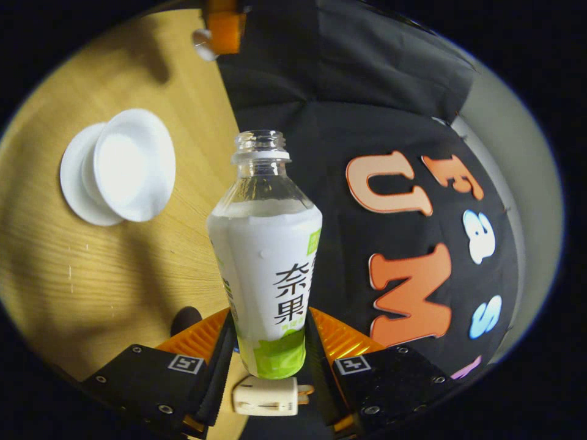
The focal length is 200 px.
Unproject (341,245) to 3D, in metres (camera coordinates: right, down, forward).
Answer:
(0.138, 0.083, 0.545)

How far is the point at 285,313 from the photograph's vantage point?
3.50 inches

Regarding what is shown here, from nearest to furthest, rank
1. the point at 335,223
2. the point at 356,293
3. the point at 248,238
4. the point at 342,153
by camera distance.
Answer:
1. the point at 248,238
2. the point at 356,293
3. the point at 335,223
4. the point at 342,153

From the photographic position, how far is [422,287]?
461mm

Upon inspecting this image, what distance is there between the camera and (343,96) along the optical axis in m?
0.73

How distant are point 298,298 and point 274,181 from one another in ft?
0.22

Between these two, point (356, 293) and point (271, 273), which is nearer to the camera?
point (271, 273)

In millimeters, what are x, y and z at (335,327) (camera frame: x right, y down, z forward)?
(29, 77, 106)

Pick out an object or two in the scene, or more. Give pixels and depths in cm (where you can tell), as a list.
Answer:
- bottle [267, 268]: 7.8 cm
- coaster [186, 319]
- teacup [133, 164]
- lid [202, 43]
- white box [268, 395]

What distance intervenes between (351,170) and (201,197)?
20.50 inches

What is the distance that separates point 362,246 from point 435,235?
0.29 meters

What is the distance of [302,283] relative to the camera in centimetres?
9.0

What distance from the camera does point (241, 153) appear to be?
87mm

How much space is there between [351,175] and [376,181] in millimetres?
94

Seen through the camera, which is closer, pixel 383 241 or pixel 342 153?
pixel 383 241

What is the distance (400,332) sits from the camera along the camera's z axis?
1.342 ft

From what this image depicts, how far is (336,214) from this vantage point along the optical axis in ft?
1.93

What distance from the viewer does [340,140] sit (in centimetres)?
71.7
